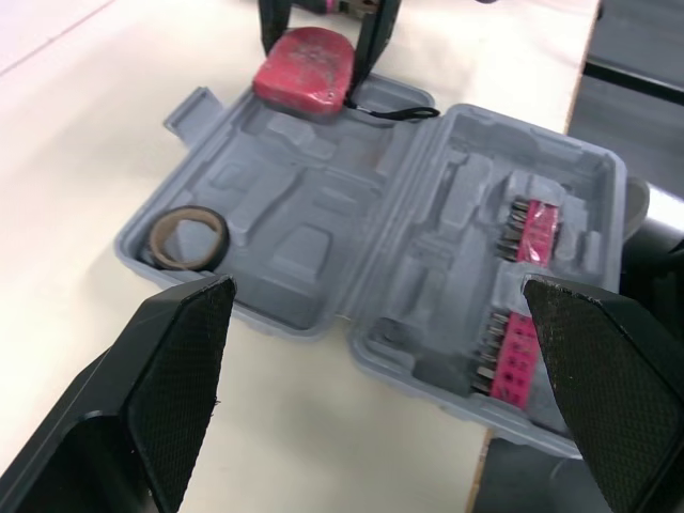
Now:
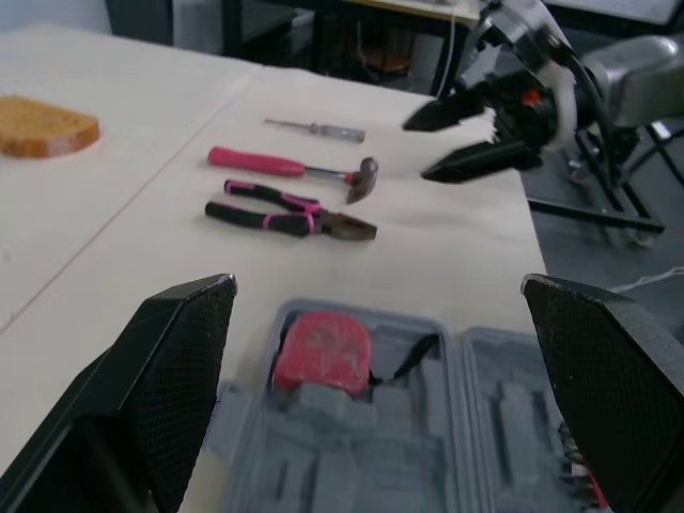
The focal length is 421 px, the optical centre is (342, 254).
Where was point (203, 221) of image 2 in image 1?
out of view
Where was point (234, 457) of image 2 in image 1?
[194, 146]
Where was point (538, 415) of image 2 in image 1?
[498, 188]
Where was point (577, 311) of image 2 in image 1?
on the gripper
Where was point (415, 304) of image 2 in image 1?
[420, 85]
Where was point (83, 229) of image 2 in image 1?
out of view
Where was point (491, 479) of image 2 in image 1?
[415, 213]
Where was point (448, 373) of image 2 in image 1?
[417, 132]
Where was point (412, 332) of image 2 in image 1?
[402, 99]
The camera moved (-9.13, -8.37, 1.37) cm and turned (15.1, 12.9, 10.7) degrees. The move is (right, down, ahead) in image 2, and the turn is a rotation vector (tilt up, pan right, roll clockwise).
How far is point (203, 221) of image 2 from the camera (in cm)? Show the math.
Same point in image 1: out of view, so can't triangulate
Depth ≈ 38.7 cm
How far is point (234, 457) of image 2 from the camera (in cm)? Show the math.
Same point in image 1: (194, 146)
Lens distortion: small
With the camera's turn undone = (194, 146) rotated by (-15.1, -12.9, -10.7) degrees = (73, 294)
Disparity in y = 294 - 457 = -163 px
Pixels from centre = 294 - 254 = 40 px
Depth = (focal length × move down - pixels from centre × move ahead) / disparity = (421 × (-8.37) - 40 × 1.37) / (-163) = (-3523.77 - 54.8) / (-163) = -3578.57 / (-163) = 22.0 cm
